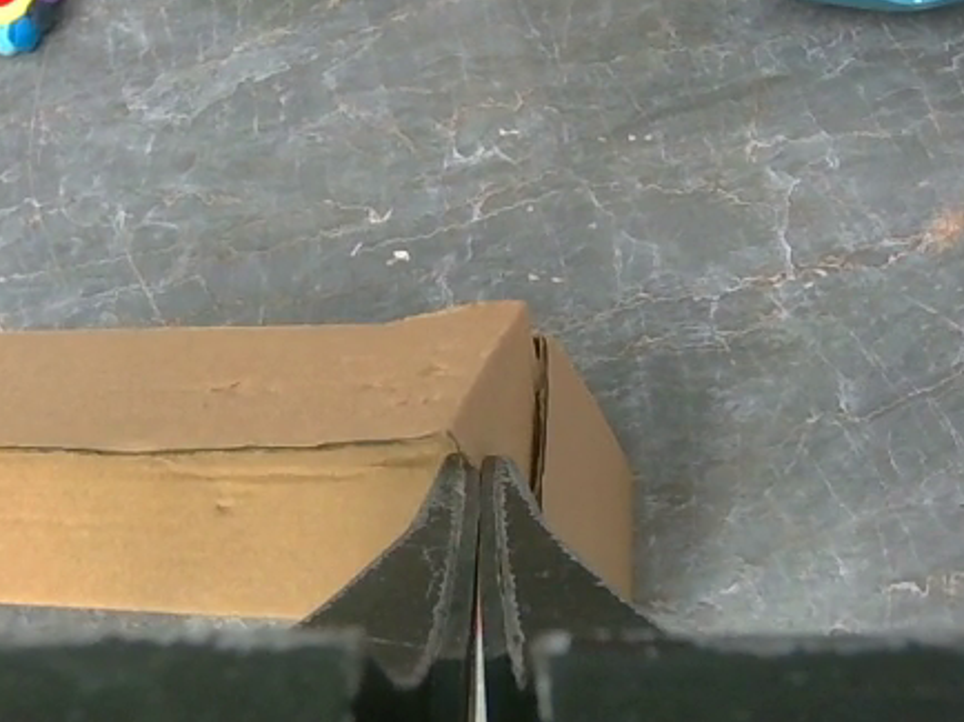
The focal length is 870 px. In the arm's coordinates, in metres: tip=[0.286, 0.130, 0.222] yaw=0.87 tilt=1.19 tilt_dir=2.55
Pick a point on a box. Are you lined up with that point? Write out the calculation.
Box: pixel (123, 423)
Spot straight below the gripper: (628, 563)
Gap right in the picture ~ -0.084 m
Gap up in the picture ~ 0.018 m
Picture right, in the arm's axes = (cos(yaw), sin(yaw)) = (cos(0.87), sin(0.87)) = (0.645, 0.764)
Picture up, in the arm's axes = (-sin(yaw), cos(yaw)) = (-0.764, 0.645)
Move = gap right * picture right + gap up * picture up = -0.084 * (0.645, 0.764) + 0.018 * (-0.764, 0.645) = (-0.068, -0.053) m
Target = tip + move = (0.286, 0.130) + (-0.068, -0.053) = (0.218, 0.077) m
Length of the move = sqrt((-0.068)**2 + (-0.053)**2) = 0.086 m
Lined up (within 0.02 m)? 0.086 >= 0.02, so no
